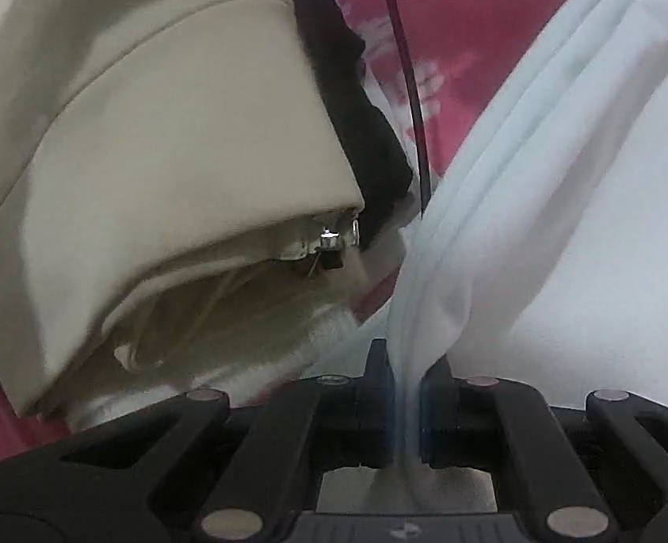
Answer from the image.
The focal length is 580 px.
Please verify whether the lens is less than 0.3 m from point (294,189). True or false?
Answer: true
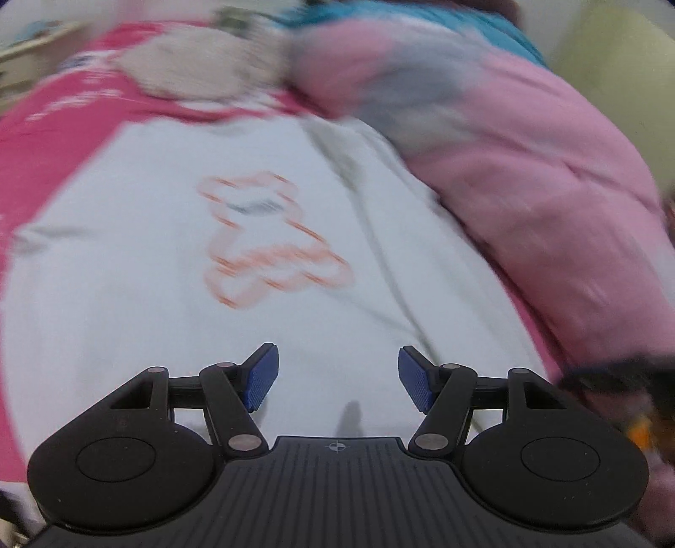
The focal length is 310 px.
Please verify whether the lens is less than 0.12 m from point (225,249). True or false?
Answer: false
